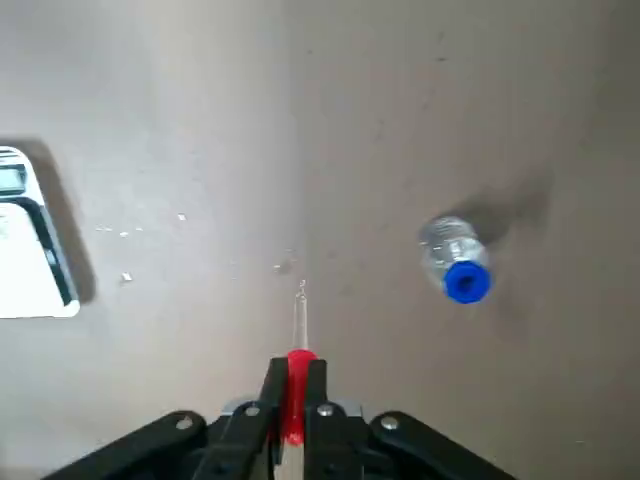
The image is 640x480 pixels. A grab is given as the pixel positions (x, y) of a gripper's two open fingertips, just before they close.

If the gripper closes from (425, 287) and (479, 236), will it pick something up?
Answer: Yes

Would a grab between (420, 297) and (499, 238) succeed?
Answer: Yes

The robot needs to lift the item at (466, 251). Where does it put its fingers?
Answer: [[414, 269], [504, 260]]

